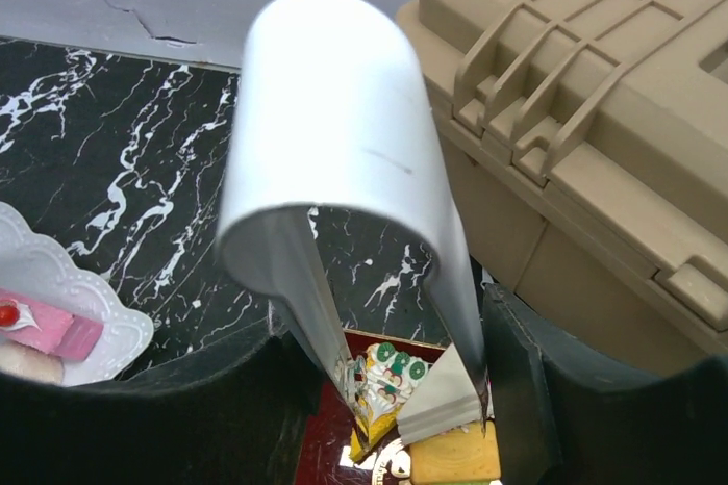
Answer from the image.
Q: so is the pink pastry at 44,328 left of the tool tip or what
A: yes
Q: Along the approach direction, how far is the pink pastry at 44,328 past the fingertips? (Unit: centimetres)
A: about 7 cm
